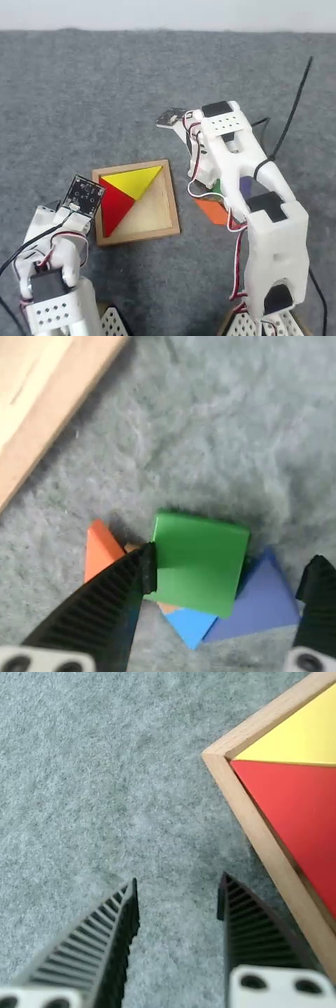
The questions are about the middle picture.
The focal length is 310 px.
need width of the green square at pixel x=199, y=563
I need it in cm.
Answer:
3.3 centimeters.
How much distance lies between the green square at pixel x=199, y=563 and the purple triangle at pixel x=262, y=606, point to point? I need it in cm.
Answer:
3.5 centimeters.
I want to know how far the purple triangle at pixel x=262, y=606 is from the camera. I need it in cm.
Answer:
13.3 centimeters.
